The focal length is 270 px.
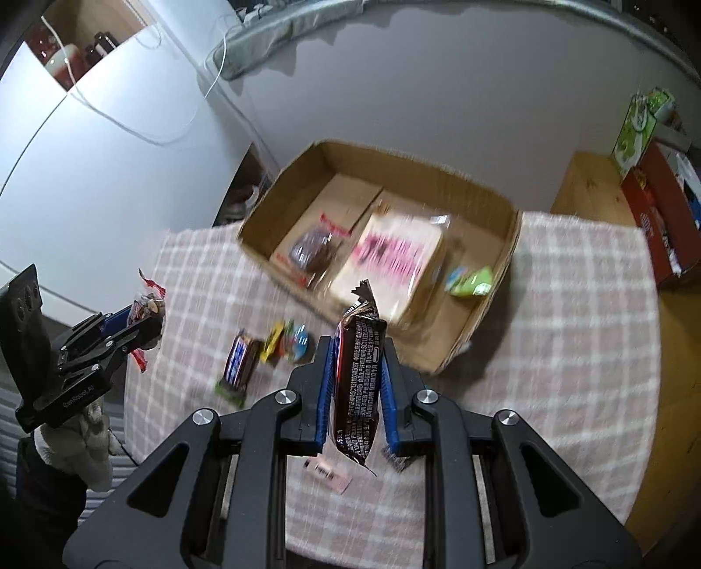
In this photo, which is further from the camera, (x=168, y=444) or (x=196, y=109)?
(x=196, y=109)

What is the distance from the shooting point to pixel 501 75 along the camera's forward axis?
404mm

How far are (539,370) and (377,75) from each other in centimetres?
63.3

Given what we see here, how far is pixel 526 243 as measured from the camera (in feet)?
0.798

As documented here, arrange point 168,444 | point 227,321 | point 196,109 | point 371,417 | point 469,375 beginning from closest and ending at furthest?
point 168,444 < point 371,417 < point 469,375 < point 227,321 < point 196,109

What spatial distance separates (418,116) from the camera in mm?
582

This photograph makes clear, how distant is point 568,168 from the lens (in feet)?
1.844

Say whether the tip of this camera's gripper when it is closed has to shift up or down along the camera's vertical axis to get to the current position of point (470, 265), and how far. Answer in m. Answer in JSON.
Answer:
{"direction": "up", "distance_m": 0.048}

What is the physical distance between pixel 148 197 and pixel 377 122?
582mm

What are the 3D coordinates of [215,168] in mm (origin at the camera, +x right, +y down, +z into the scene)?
(-364, -288, 613)

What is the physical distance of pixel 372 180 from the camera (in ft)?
1.053

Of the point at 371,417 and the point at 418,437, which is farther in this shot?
the point at 371,417

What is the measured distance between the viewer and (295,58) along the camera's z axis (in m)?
0.465

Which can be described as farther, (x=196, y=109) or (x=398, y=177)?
(x=196, y=109)

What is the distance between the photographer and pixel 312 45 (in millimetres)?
429

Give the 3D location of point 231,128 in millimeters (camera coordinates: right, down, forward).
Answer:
(-348, -429, 641)

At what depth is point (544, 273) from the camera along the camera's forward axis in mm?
226

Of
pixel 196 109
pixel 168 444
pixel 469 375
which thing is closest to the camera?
pixel 168 444

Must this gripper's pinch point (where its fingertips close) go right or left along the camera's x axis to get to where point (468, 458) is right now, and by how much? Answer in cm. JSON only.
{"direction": "right", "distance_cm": 2.7}

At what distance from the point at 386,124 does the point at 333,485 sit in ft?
2.445

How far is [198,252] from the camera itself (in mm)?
399

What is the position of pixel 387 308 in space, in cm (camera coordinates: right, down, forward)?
(3.0, 2.7, 22.6)

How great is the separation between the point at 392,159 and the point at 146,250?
1.665 ft

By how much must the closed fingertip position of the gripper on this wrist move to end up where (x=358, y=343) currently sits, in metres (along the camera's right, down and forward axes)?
(0.001, -0.009, -0.022)

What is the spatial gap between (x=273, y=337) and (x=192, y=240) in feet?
0.892

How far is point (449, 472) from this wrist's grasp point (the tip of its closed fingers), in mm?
86

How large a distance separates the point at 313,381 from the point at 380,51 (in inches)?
24.69
